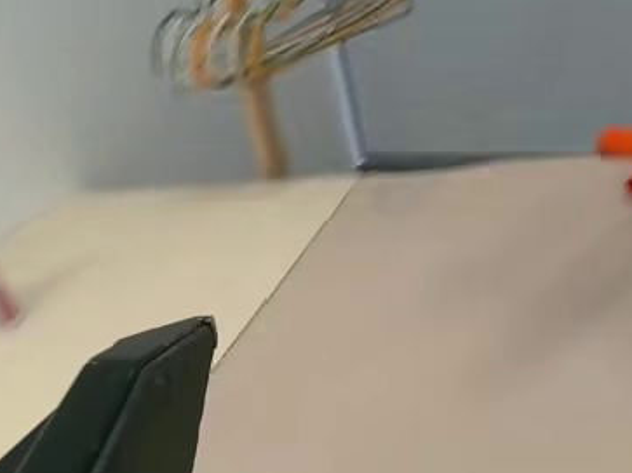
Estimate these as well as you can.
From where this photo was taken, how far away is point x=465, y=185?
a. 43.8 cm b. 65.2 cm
b. 65.2 cm
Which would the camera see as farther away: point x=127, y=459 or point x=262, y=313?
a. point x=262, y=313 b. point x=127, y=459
a. point x=262, y=313
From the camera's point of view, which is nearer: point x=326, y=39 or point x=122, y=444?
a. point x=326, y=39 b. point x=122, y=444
b. point x=122, y=444
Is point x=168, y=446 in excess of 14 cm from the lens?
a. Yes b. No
b. No
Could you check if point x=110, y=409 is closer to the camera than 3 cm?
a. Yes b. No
b. No
